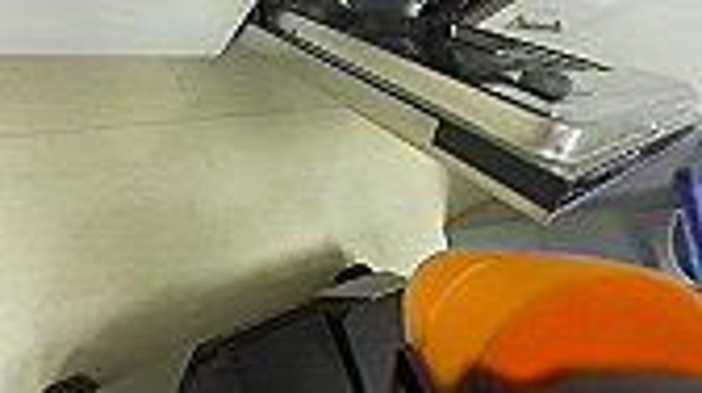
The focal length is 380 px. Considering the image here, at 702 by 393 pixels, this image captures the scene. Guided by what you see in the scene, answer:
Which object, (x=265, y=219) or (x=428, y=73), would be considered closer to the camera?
(x=428, y=73)

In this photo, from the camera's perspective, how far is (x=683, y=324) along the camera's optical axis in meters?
0.110

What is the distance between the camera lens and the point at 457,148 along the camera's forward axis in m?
0.385

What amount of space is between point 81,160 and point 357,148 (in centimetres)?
65.4

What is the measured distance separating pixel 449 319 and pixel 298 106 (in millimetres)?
931

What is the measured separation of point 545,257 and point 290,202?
83.6cm

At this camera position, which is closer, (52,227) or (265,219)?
(52,227)

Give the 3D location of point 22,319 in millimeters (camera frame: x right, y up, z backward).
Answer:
(-542, -204, -626)

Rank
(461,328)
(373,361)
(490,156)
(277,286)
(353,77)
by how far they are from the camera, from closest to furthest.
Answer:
(461,328) < (490,156) < (353,77) < (373,361) < (277,286)

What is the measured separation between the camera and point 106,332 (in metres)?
0.686

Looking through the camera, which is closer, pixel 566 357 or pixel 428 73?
pixel 566 357

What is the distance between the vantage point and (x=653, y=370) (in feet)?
0.299

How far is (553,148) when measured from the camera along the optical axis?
1.117 feet

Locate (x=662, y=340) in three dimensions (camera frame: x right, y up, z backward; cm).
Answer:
(9.2, -4.3, -11.2)

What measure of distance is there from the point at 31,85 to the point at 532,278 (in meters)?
0.871

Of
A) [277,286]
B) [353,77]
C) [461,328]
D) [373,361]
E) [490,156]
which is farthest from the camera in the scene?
[277,286]

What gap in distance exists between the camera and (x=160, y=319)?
2.421ft

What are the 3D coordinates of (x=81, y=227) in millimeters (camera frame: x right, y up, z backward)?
(-494, -57, -694)

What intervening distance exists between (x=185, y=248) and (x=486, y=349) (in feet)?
2.562

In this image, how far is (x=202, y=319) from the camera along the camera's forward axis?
0.781 meters

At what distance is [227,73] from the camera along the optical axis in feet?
2.928

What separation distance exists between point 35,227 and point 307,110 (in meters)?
0.624

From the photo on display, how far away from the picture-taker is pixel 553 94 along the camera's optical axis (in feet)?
1.215
